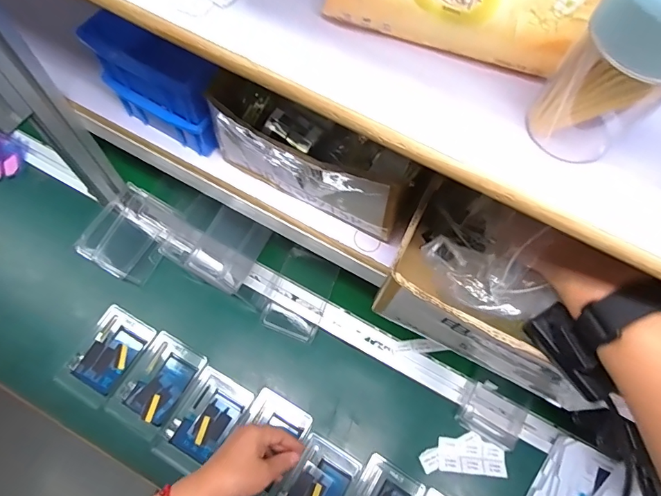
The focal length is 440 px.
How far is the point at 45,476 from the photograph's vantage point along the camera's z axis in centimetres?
149.0

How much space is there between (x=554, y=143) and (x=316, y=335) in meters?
0.504

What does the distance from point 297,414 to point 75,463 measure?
129.4 cm

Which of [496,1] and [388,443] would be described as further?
[388,443]

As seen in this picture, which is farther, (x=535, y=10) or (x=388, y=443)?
(x=388, y=443)

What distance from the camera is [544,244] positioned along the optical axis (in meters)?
0.298

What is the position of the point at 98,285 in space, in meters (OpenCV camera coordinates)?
(-0.354, 0.058, 0.673)

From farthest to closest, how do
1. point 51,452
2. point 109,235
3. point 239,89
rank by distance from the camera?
point 51,452 > point 109,235 > point 239,89

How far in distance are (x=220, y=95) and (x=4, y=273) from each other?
52.3 cm

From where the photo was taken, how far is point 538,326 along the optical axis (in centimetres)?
33.3

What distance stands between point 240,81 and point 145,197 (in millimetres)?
351

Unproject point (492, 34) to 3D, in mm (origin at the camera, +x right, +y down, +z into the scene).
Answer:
(86, -112, 232)

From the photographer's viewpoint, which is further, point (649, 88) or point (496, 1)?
point (496, 1)

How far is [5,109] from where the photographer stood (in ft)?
1.577

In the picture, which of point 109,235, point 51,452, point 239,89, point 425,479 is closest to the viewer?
point 239,89

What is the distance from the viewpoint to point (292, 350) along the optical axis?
2.179 feet

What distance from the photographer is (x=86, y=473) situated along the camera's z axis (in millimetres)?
1513

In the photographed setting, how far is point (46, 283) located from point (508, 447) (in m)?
0.732

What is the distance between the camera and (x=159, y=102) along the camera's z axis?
0.461 meters

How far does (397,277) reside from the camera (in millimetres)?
367

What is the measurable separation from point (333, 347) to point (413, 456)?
18.8 cm

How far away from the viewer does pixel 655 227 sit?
50.1cm

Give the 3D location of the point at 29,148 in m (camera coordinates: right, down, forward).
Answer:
(-0.535, -0.177, 0.781)
